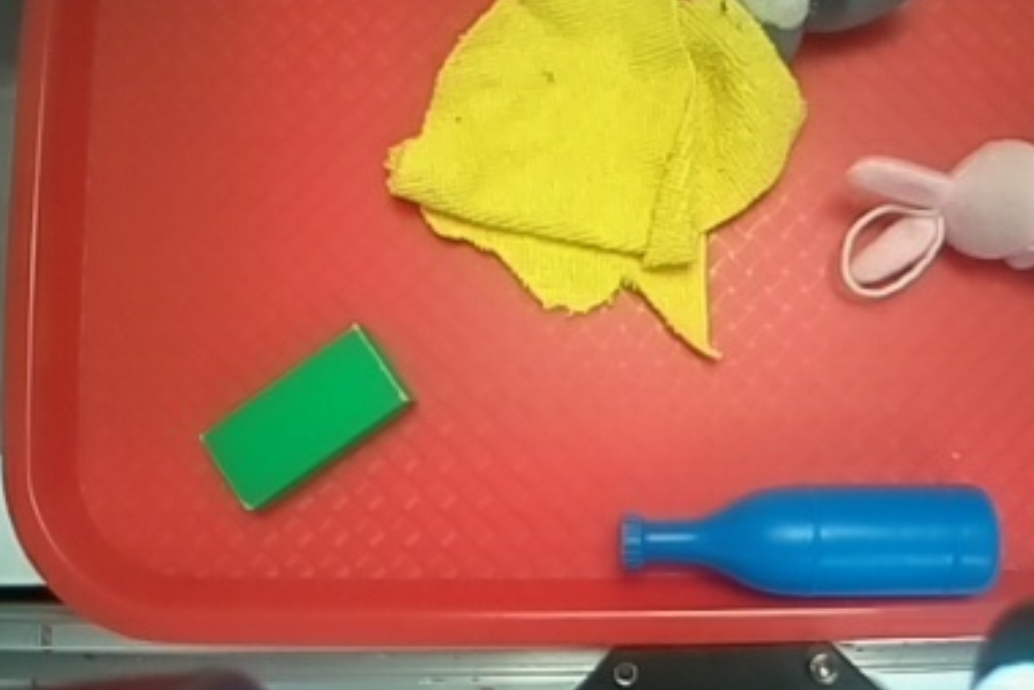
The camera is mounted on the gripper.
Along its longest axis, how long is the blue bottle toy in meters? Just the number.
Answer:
0.112
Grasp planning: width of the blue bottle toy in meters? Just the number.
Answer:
0.033
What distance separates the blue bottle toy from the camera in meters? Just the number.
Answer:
0.266
